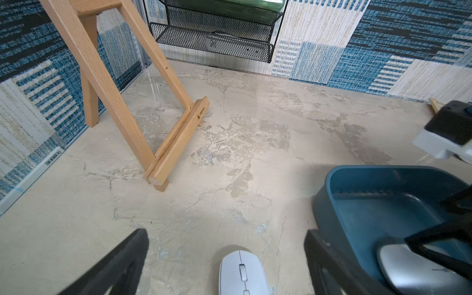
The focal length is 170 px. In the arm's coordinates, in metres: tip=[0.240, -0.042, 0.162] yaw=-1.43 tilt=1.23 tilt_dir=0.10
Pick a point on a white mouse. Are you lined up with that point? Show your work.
White mouse: pixel (243, 280)
Where the gripper would land if it went straight down: (214, 275)
Offset right in the image ≈ 0.031 m
Offset up in the image ≈ -0.007 m
Image right, in the arm's axes = (cos(yaw), sin(yaw)) = (cos(-1.43), sin(-1.43)) = (0.140, -0.990)
Image up, in the arm's axes = (-sin(yaw), cos(yaw)) = (0.990, 0.140)
Move = offset right × image right + offset up × image up = 0.031 × (0.140, -0.990) + (-0.007) × (0.990, 0.140) = (-0.003, -0.032) m
Target = tip + move = (0.240, -0.042) + (-0.003, -0.032) = (0.237, -0.074) m
Distance to move = √((-0.003)² + (-0.032)²) = 0.032 m
Lined up (within 0.02 m)? 0.032 ≥ 0.02, so no
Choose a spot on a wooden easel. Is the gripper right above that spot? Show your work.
Wooden easel: pixel (72, 14)
Where the gripper would land if it went straight down: (214, 275)
Offset right in the image ≈ -0.157 m
Offset up in the image ≈ 0.165 m
Image right, in the arm's axes = (cos(yaw), sin(yaw)) = (cos(-1.43), sin(-1.43)) = (0.140, -0.990)
Image up, in the arm's axes = (-sin(yaw), cos(yaw)) = (0.990, 0.140)
Move = offset right × image right + offset up × image up = -0.157 × (0.140, -0.990) + 0.165 × (0.990, 0.140) = (0.141, 0.179) m
Target = tip + move = (0.240, -0.042) + (0.141, 0.179) = (0.381, 0.137) m
Distance to move = √(0.141² + 0.179²) = 0.228 m
Lined up (within 0.02 m)? 0.228 ≥ 0.02, so no
